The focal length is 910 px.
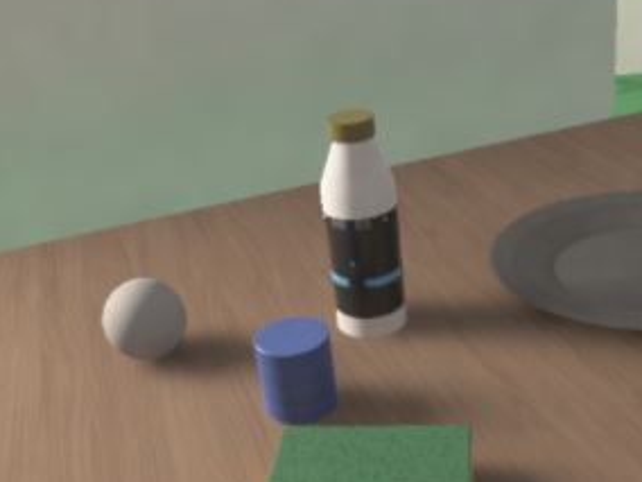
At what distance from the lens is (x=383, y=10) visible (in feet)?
3.43

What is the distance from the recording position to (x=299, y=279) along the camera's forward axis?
0.72m

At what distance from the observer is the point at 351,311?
618 millimetres

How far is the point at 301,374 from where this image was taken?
0.53 m

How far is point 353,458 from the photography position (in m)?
0.47

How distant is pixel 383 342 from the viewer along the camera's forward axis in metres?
0.61
